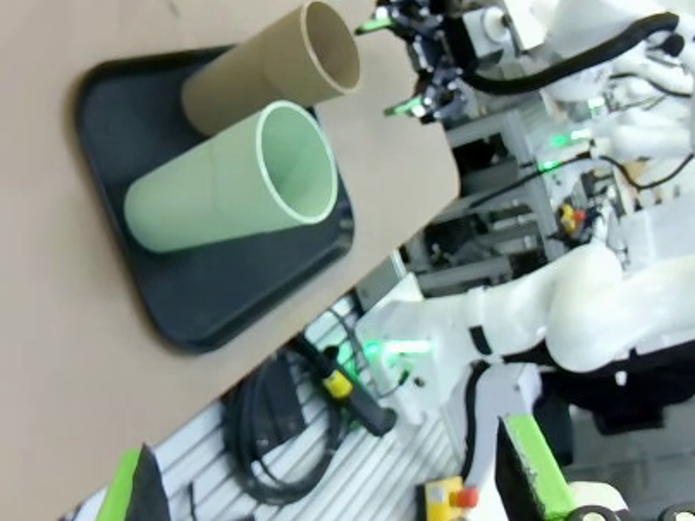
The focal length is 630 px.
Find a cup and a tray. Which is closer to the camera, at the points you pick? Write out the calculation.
Cup: at (184, 208), depth ≈ 44.7 cm
Tray: at (203, 294), depth ≈ 54.8 cm
Comparison: 44.7 < 54.8
Closer to the camera: cup
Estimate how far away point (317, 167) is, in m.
0.47
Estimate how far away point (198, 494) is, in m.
0.66
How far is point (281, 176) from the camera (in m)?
0.48
